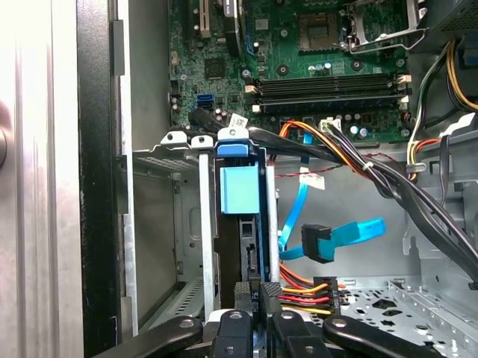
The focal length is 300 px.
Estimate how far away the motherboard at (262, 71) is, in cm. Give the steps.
Physical size ≈ 24.4 cm
Edge pixels: (169, 71), (406, 71)
Apparent size = 406 - 169 = 237 px
Distance = focal length × physical size / apparent size = 300 × 24.4 / 237 = 30.9 cm
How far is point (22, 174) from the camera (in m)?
0.345
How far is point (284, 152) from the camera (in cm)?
24.9
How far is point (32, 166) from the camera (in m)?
0.345
